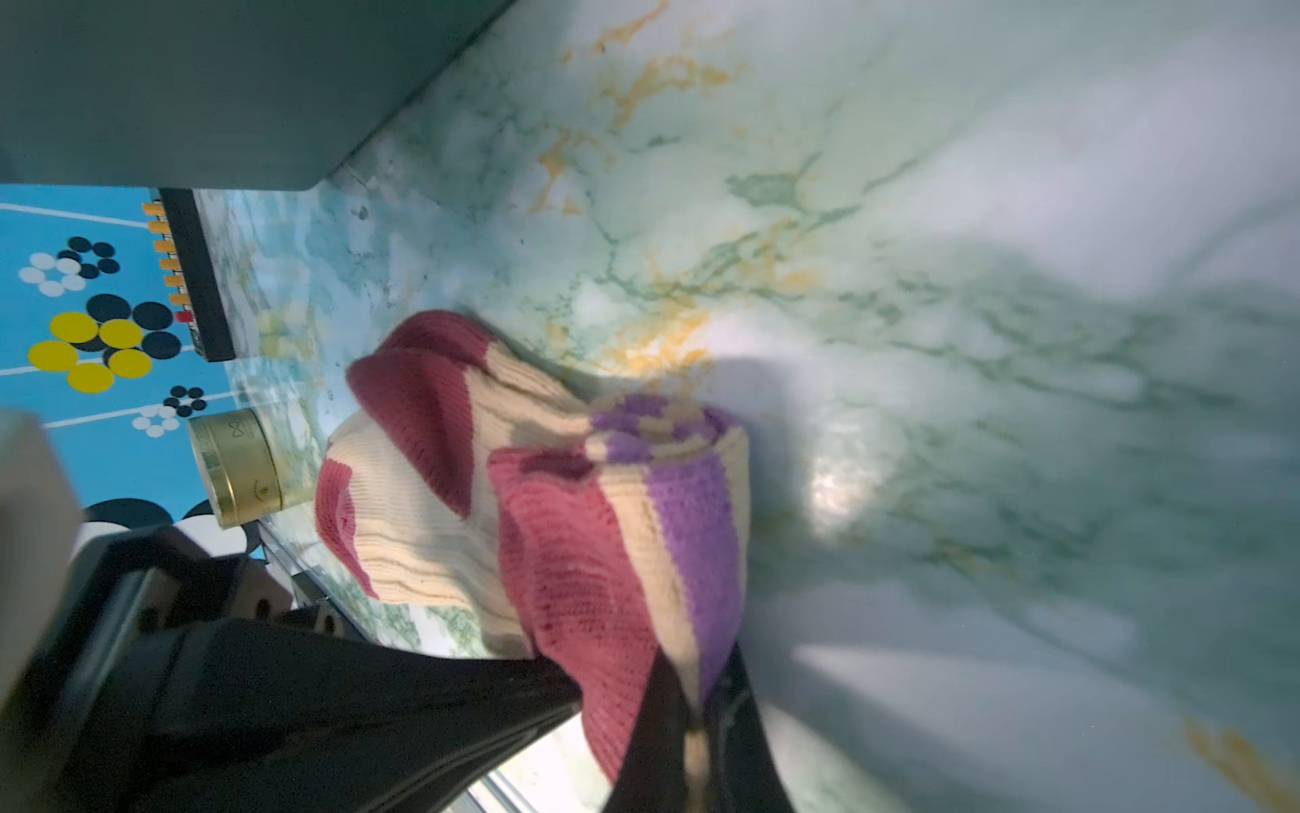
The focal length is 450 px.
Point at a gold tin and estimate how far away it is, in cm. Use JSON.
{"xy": [232, 452], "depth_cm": 39.6}
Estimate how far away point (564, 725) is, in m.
0.158
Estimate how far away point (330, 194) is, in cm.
19.1
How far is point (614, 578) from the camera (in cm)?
9.4
